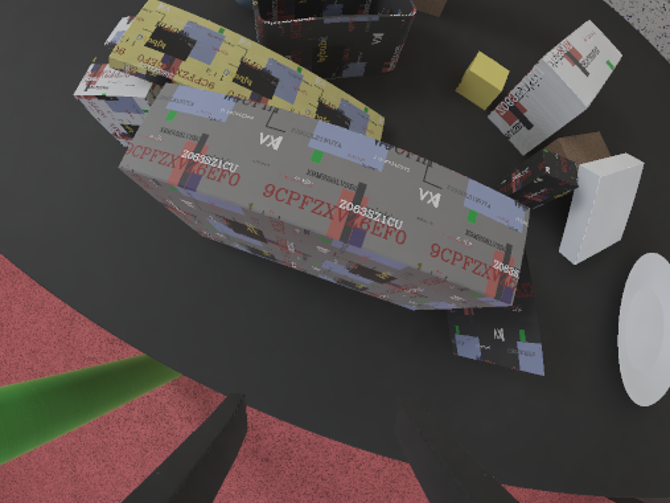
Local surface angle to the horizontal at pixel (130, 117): 90 degrees
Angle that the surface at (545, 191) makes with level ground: 90 degrees
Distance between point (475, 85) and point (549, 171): 123 millimeters
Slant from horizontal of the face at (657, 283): 23 degrees
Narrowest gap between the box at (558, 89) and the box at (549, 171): 36 millimeters
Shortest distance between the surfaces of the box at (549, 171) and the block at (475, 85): 79 millimeters
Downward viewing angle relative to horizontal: 78 degrees
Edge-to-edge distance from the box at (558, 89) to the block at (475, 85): 6 millimeters
